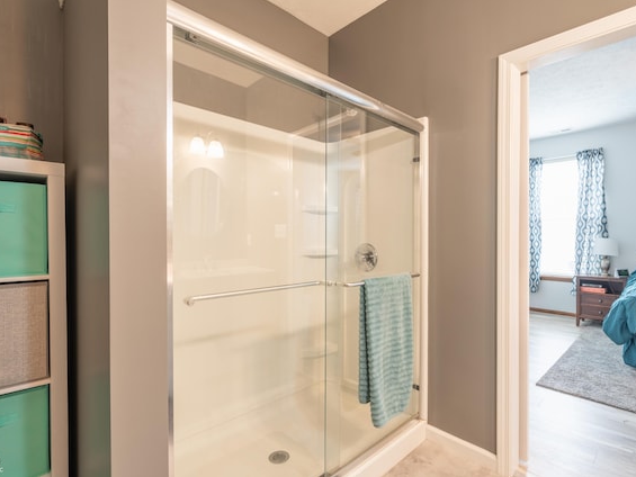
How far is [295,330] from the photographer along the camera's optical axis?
213 centimetres

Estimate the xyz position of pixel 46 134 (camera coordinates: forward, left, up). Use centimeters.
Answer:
(152, 122, 47)

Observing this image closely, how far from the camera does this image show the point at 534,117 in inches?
162

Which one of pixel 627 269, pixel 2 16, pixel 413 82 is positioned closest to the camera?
pixel 2 16

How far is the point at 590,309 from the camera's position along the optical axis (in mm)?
4225

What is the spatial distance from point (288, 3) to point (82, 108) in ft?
5.43

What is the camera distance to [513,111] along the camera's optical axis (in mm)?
1558

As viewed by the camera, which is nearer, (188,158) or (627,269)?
(188,158)

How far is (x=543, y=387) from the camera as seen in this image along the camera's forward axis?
101 inches

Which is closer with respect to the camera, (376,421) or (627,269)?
(376,421)

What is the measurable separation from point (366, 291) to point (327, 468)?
0.83m

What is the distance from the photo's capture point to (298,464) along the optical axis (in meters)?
1.58

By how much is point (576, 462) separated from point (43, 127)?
3.12m

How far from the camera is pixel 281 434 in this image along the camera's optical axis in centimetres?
183

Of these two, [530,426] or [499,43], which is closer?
[499,43]

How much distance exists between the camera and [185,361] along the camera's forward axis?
174cm

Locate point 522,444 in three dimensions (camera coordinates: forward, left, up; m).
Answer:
(1.64, -1.05, -1.05)

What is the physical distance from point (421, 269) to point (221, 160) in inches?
51.7

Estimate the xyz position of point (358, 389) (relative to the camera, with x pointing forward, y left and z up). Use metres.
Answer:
(1.61, -0.20, -0.75)

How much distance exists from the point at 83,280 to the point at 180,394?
3.11ft

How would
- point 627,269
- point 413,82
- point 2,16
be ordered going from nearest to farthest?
1. point 2,16
2. point 413,82
3. point 627,269

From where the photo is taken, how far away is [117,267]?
83cm

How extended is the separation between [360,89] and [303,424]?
7.20ft
